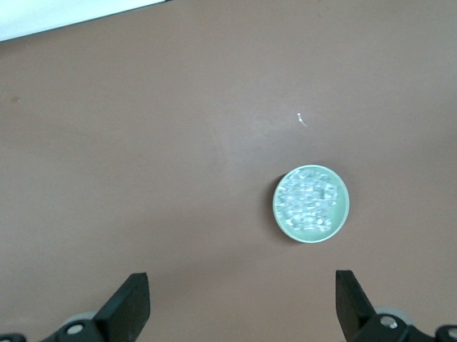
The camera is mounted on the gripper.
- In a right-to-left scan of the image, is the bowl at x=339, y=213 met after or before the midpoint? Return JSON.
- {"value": "before"}
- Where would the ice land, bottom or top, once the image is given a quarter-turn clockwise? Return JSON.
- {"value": "bottom"}
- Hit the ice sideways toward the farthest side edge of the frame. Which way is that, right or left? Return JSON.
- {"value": "left"}
